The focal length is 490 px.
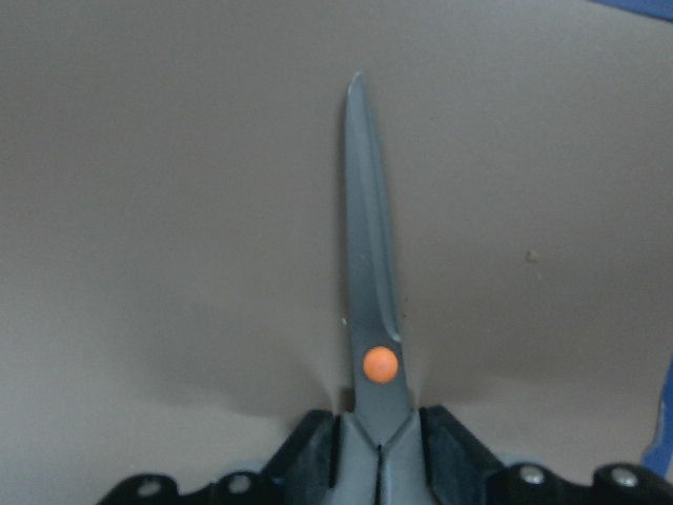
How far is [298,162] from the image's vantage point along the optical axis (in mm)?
141

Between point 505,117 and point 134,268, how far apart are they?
11.7cm

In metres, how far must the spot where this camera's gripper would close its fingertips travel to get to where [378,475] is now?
0.031

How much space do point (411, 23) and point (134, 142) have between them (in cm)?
8.6

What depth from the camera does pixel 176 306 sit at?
14.4 cm

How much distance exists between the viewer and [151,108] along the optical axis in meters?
0.138

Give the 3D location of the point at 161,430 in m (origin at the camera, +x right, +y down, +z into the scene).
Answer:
(-0.053, 0.053, 0.147)

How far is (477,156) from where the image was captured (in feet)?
0.469

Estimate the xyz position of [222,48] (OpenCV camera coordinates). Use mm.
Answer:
(-33, -58, 137)

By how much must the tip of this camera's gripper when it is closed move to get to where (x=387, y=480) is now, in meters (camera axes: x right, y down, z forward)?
(0.001, 0.001, -0.033)

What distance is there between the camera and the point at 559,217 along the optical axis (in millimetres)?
145

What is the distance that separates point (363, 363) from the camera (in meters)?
0.138

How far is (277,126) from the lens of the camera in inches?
5.51

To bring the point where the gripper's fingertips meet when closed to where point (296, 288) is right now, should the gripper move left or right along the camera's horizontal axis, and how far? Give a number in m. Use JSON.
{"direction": "left", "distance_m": 0.025}

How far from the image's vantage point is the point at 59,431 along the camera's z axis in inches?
5.73

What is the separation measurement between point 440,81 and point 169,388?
0.394ft

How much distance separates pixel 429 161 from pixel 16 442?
14.9 cm

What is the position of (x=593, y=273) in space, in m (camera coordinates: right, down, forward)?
(0.077, 0.006, 0.147)

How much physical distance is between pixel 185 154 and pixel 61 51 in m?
0.044

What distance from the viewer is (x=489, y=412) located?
0.493 feet
